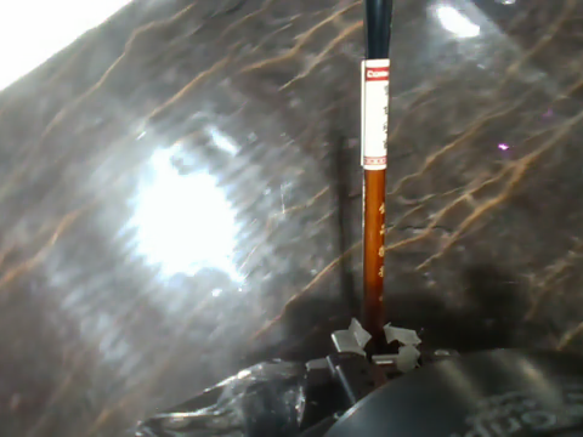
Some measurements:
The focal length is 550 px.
Check: the point at (516, 330) nearer than 33 inches to camera? Answer: yes
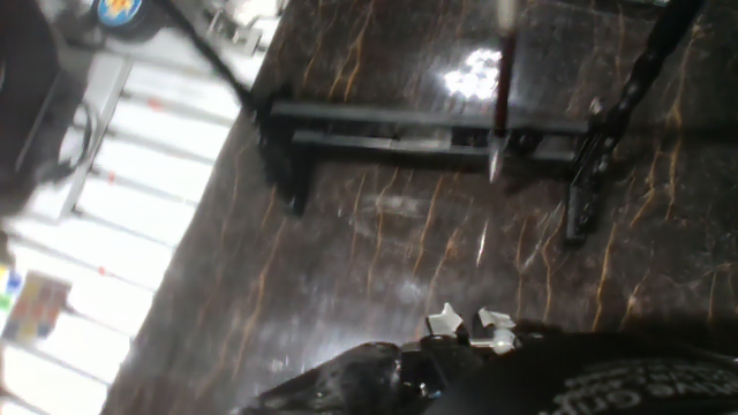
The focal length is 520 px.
Check: the point at (675, 200) nearer than 30 inches to camera? Answer: yes
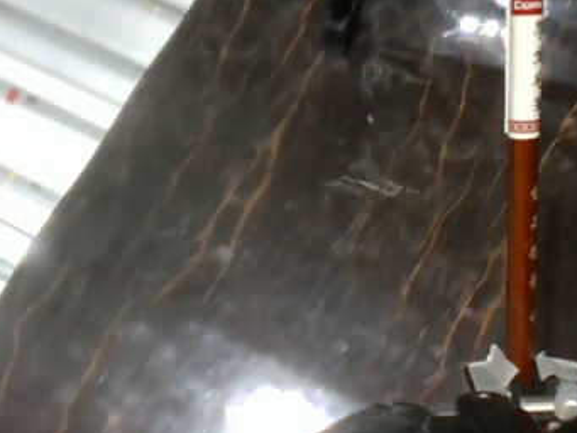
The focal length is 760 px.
Check: the point at (440, 332) nearer than 8.8 inches to camera? Answer: no
